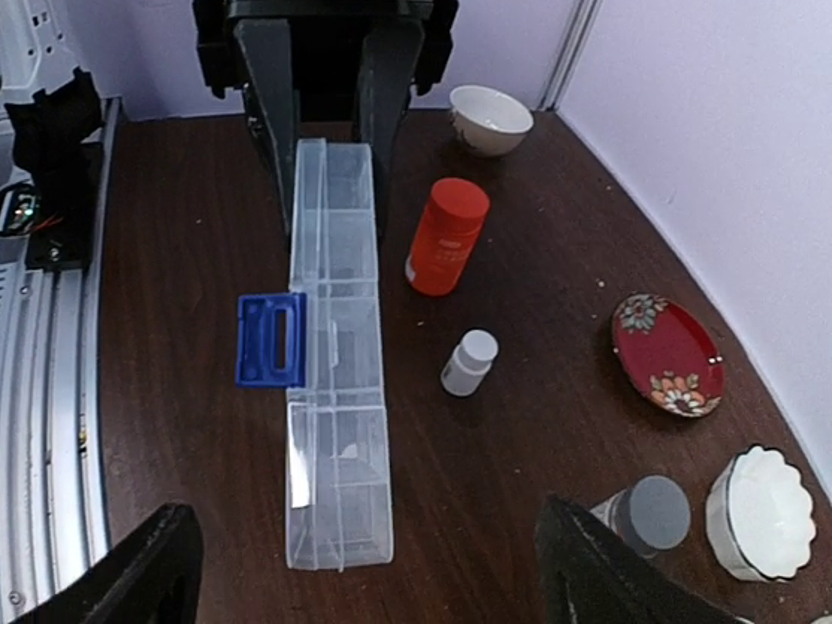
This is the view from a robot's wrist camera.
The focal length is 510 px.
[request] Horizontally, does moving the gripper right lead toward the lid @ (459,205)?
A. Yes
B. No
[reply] A
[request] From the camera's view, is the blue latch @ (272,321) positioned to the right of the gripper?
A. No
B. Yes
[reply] A
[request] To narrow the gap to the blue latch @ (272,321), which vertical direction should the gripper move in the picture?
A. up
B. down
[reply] A
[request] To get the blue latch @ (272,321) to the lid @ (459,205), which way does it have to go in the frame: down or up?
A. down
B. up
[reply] B
